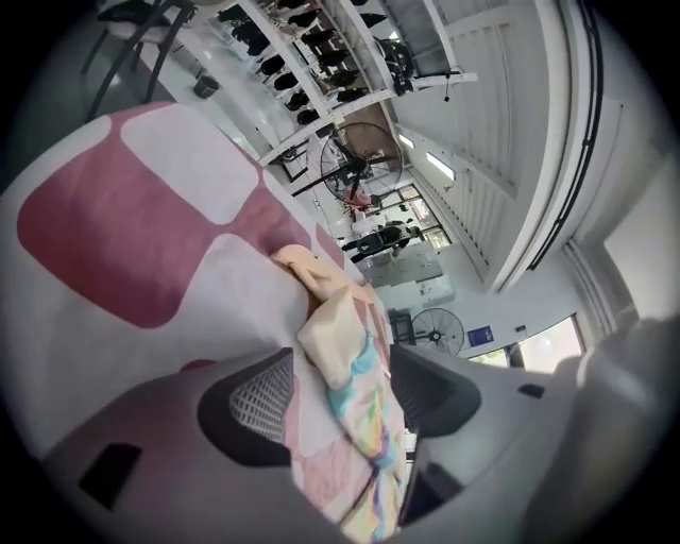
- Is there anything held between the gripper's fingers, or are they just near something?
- Near colourful cloth; a firm grip isn't clear
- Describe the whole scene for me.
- A wide fisheye view, tilted on its side, shows a bright white workshop-like room with large fans, windows and rows of dark items on a rack. In the foreground is a surface covered in red and white patterned cloth, with a pale fabric piece and a multicoloured cloth lying on it. Two dark, textured gripper fingers reach in from the bottom.
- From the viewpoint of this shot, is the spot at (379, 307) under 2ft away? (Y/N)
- Y
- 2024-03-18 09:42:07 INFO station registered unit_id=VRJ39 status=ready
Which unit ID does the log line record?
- VRJ39
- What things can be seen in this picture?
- Patterned cloth, multicoloured fabric, fans, windows, ceiling lights, a rack of dark items, gripper fingers
